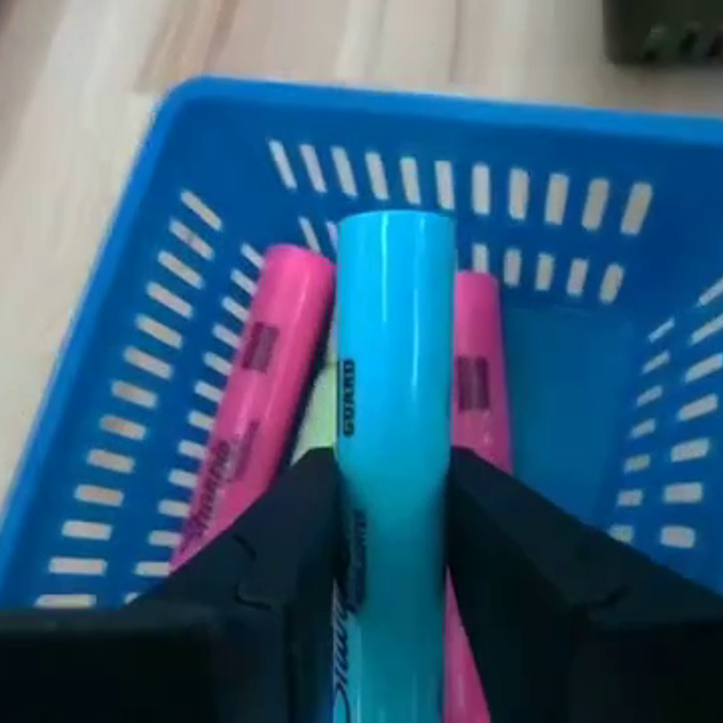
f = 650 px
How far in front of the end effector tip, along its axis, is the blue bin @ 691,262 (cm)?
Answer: 2.2
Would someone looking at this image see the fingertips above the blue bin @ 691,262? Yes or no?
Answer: no
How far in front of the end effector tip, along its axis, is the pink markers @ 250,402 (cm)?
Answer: 4.0
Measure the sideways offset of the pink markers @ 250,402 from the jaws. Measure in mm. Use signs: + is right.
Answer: -29
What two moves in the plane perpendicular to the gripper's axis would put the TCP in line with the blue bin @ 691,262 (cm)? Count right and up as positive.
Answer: (5.5, 3.3)
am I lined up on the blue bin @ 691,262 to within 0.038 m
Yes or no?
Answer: no
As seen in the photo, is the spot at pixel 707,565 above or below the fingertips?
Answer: below
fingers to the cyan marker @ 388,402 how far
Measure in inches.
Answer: 1.0
